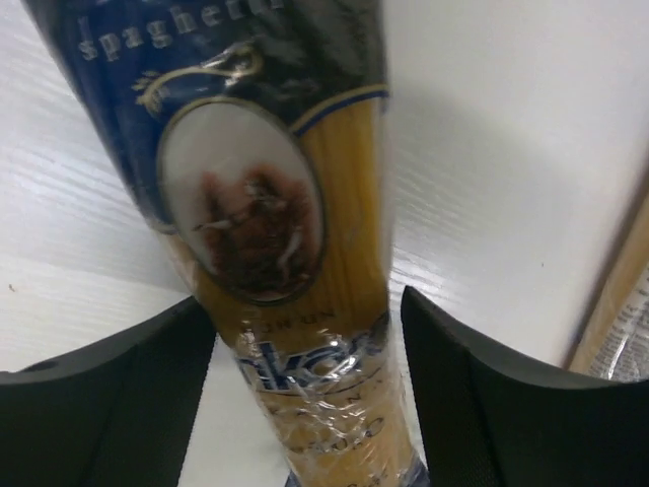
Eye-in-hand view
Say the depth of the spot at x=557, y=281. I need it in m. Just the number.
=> 0.176
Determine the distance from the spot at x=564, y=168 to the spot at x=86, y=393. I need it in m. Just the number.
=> 0.160
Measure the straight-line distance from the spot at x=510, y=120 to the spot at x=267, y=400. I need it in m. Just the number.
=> 0.127
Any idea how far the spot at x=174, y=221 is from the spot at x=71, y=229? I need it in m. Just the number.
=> 0.052
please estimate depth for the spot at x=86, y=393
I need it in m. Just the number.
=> 0.065
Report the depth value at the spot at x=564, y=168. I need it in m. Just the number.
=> 0.145
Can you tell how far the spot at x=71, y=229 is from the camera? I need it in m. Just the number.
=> 0.128
